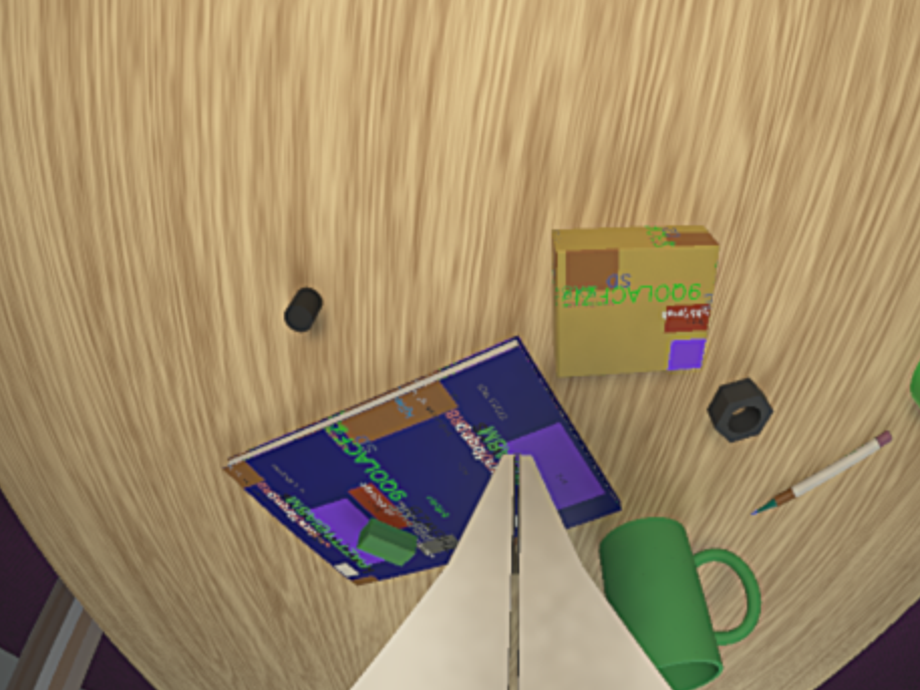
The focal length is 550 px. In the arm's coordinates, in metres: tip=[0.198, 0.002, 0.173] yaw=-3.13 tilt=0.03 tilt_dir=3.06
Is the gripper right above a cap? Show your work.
Cap: pixel (302, 310)
Where the gripper would land: (511, 283)
Error right in the image ≈ -0.099 m
Error up in the image ≈ -0.005 m
Image right, in the arm's axes = (cos(yaw), sin(yaw)) = (cos(-3.13), sin(-3.13)) = (-1.000, -0.012)
Image up, in the arm's axes = (-sin(yaw), cos(yaw)) = (0.012, -1.000)
Move = error right × image right + error up × image up = -0.099 × (-1.000, -0.012) + (-0.005) × (0.012, -1.000) = (0.099, 0.006) m
Goal = tip + move = (0.198, 0.002) + (0.099, 0.006) = (0.297, 0.008) m
Length of the move = √(0.099² + 0.006²) = 0.099 m
Lined up (within 0.02 m)? 0.099 ≥ 0.02, so no
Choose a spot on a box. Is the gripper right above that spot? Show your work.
Box: pixel (631, 298)
Where the gripper would land: (511, 283)
Error right in the image ≈ 0.052 m
Error up in the image ≈ 0.005 m (as if seen from straight overhead; perspective puts the point's pixel below the landing spot)
Image right, in the arm's axes = (cos(yaw), sin(yaw)) = (cos(-3.13), sin(-3.13)) = (-1.000, -0.012)
Image up, in the arm's axes = (-sin(yaw), cos(yaw)) = (0.012, -1.000)
Move = error right × image right + error up × image up = 0.052 × (-1.000, -0.012) + 0.005 × (0.012, -1.000) = (-0.052, -0.006) m
Goal = tip + move = (0.198, 0.002) + (-0.052, -0.006) = (0.146, -0.004) m
Length of the move = √((-0.052)² + (-0.006)²) = 0.052 m
Lined up (within 0.02 m)? 0.052 ≥ 0.02, so no
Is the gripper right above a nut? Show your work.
Nut: pixel (747, 417)
Where the gripper would land: (511, 283)
Error right in the image ≈ 0.139 m
Error up in the image ≈ -0.085 m
Image right, in the arm's axes = (cos(yaw), sin(yaw)) = (cos(-3.13), sin(-3.13)) = (-1.000, -0.012)
Image up, in the arm's axes = (-sin(yaw), cos(yaw)) = (0.012, -1.000)
Move = error right × image right + error up × image up = 0.139 × (-1.000, -0.012) + (-0.085) × (0.012, -1.000) = (-0.140, 0.083) m
Goal = tip + move = (0.198, 0.002) + (-0.140, 0.083) = (0.058, 0.085) m
Length of the move = √((-0.140)² + 0.083²) = 0.163 m
Lined up (within 0.02 m)? 0.163 ≥ 0.02, so no
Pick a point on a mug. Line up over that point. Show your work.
Mug: pixel (671, 598)
Where the gripper would land: (511, 283)
Error right in the image ≈ 0.098 m
Error up in the image ≈ -0.182 m
Image right, in the arm's axes = (cos(yaw), sin(yaw)) = (cos(-3.13), sin(-3.13)) = (-1.000, -0.012)
Image up, in the arm's axes = (-sin(yaw), cos(yaw)) = (0.012, -1.000)
Move = error right × image right + error up × image up = 0.098 × (-1.000, -0.012) + (-0.182) × (0.012, -1.000) = (-0.100, 0.181) m
Goal = tip + move = (0.198, 0.002) + (-0.100, 0.181) = (0.098, 0.183) m
Length of the move = √((-0.100)² + 0.181²) = 0.207 m
Lined up already (within 0.02 m)? 0.207 ≥ 0.02, so no
